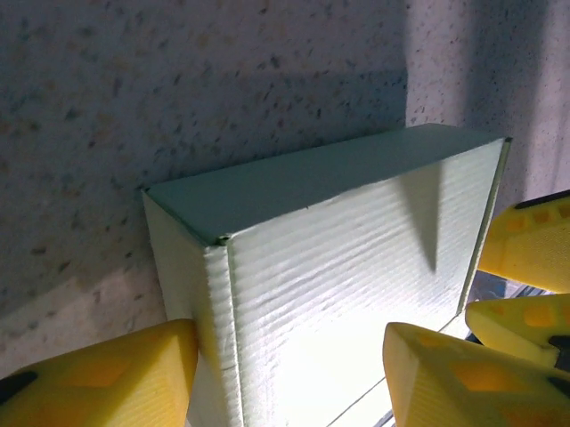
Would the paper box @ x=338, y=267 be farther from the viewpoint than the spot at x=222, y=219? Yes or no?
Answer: yes
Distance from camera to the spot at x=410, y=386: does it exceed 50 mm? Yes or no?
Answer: yes
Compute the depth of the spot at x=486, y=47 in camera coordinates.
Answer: approx. 21.6 cm
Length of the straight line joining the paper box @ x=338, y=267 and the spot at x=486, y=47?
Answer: approx. 20.0 cm
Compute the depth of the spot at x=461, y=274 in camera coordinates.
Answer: approx. 16.9 cm
